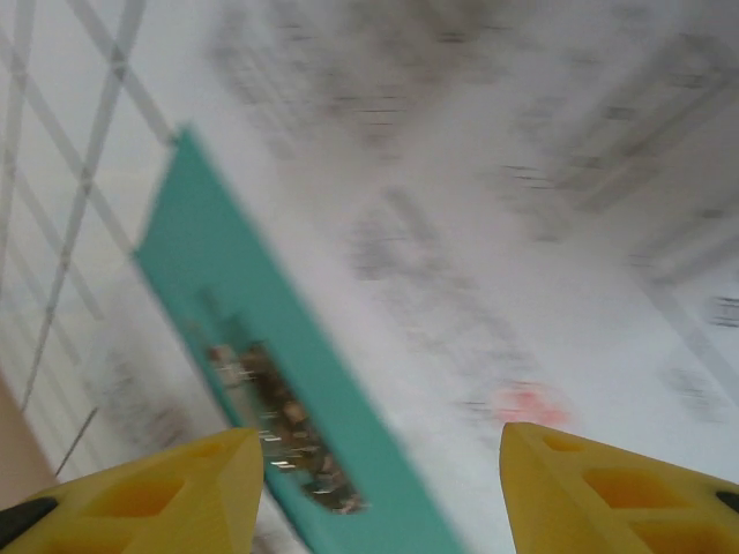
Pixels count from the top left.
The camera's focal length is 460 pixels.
Input: From the viewpoint of this shot, is the metal clip at (283, 444) under 50 centimeters away? Reply YES or NO.
Output: YES
Input: Which lies at the greater depth: the point at (38, 180) or the point at (534, 286)? Answer in a sentence.
Output: The point at (38, 180) sits farther back.
Input: Need depth of the point at (632, 224) from the camera. Give it in centimetres. Round it. Tell me briefly.
Output: Depth: 12 centimeters.
Input: Out of the point at (117, 462) and the point at (494, 404), which is closer in? Answer in a sentence.
Output: The point at (494, 404) is nearer the lens.
Input: So how far is the point at (117, 462) from the point at (494, 404), in centimetres? Round it. Tell me briefly.
Output: roughly 43 centimeters
Input: What depth does the camera see the point at (314, 64) at, in centimetres? Round it. Tell me briefly.
Output: 17 centimeters, roughly.
Input: what depth is the point at (719, 495) at
Give it in centimetres. Round it. Tell me briefly.
Output: Looks like 6 centimeters.
Input: how far the point at (719, 495) from the metal clip at (283, 444)
Give it in centimetres. Round it. Tell me briefly.
Output: ~22 centimeters
